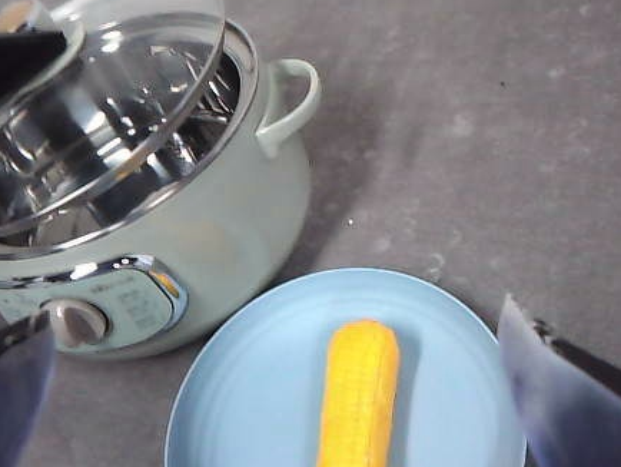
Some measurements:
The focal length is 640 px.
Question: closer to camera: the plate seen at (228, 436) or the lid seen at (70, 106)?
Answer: the plate

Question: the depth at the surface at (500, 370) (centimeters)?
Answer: 36.3 centimeters

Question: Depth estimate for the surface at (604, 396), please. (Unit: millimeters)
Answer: 101 millimeters

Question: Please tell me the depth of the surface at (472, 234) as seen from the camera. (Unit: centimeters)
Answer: 44.4 centimeters

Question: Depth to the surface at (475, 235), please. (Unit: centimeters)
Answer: 44.2 centimeters

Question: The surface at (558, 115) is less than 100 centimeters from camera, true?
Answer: yep

